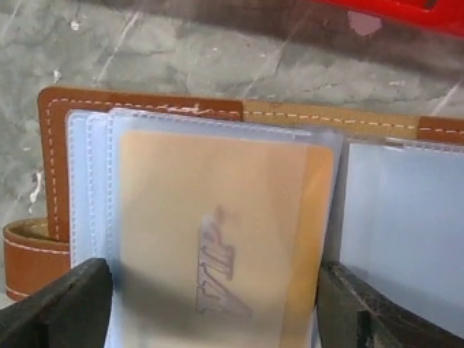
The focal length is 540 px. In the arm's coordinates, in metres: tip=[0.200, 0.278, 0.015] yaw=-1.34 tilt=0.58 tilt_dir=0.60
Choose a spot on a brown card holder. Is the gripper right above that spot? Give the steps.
Brown card holder: pixel (37, 242)
Going straight down, the gripper lands at: (223, 268)
Offset right in the picture: about -0.055 m
Offset up in the picture: about 0.004 m
Picture right, in the arm's axes = (cos(yaw), sin(yaw)) = (cos(-1.34), sin(-1.34)) = (0.229, -0.973)
Picture up, in the arm's axes = (-sin(yaw), cos(yaw)) = (0.973, 0.229)
Move = offset right * picture right + offset up * picture up = -0.055 * (0.229, -0.973) + 0.004 * (0.973, 0.229) = (-0.009, 0.054) m
Goal = tip + move = (0.200, 0.278) + (-0.009, 0.054) = (0.191, 0.332) m
Distance to move = sqrt((-0.009)^2 + 0.054^2) = 0.055 m
Lined up (within 0.02 m)? 0.055 >= 0.02, so no
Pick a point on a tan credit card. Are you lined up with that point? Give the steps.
Tan credit card: pixel (221, 214)
Going straight down, the gripper lands at: (223, 268)
Offset right in the picture: about 0.001 m
Offset up in the picture: about 0.017 m
Picture right, in the arm's axes = (cos(yaw), sin(yaw)) = (cos(-1.34), sin(-1.34)) = (0.229, -0.973)
Picture up, in the arm's axes = (-sin(yaw), cos(yaw)) = (0.973, 0.229)
Move = offset right * picture right + offset up * picture up = 0.001 * (0.229, -0.973) + 0.017 * (0.973, 0.229) = (0.017, 0.003) m
Goal = tip + move = (0.200, 0.278) + (0.017, 0.003) = (0.217, 0.281) m
Distance to move = sqrt(0.017^2 + 0.003^2) = 0.017 m
Lined up (within 0.02 m)? 0.017 < 0.02, so yes
